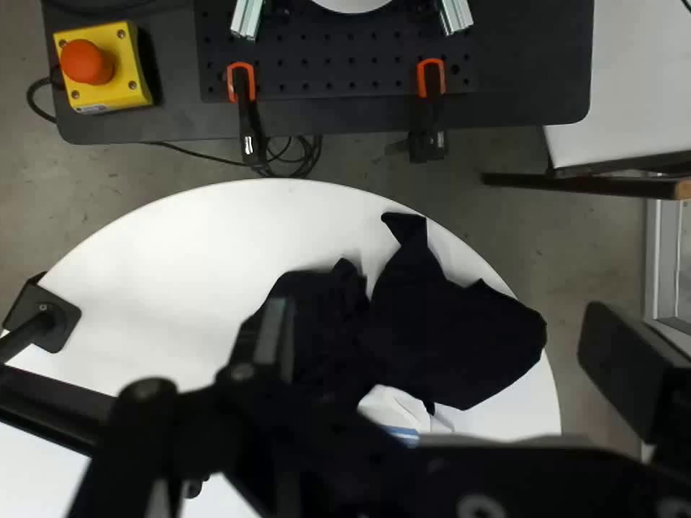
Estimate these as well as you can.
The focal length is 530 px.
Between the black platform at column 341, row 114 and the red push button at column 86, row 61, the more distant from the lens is the black platform.
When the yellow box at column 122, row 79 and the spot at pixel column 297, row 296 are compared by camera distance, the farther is the spot at pixel column 297, row 296.
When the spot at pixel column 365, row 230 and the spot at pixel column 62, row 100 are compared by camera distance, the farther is the spot at pixel column 365, row 230.
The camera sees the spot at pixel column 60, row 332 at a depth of 73 centimetres.
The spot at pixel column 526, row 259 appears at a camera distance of 148 centimetres.
